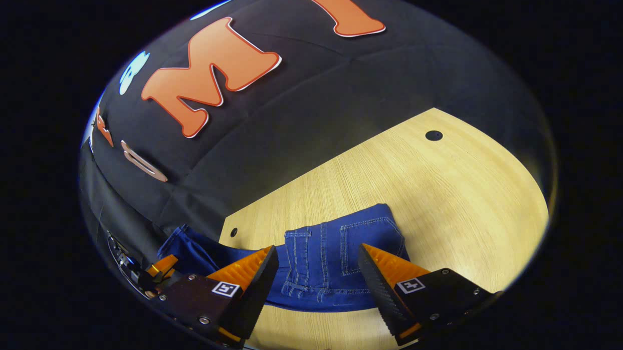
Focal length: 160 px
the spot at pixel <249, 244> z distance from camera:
50.2 cm
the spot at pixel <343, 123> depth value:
43.8 cm
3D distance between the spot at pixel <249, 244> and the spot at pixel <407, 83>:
81.0 cm
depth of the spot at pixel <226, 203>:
63.4 cm
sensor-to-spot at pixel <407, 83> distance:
34.2 cm
